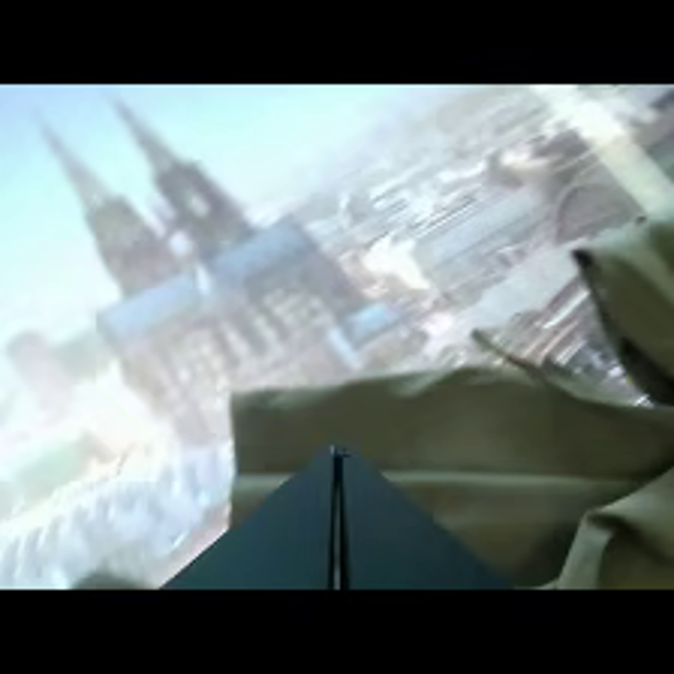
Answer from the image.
### Estimate depth: the surface at column 558, row 115. (in centimetres)
57.3cm

### Determine whether the surface at column 227, row 254 is located at a distance greater than 100cm from the camera. (yes/no)
no

### depth of the surface at column 341, row 236
(in centimetres)
53.9cm

### What's the camera's distance to the surface at column 37, row 380 (centimetres)?
50.3cm

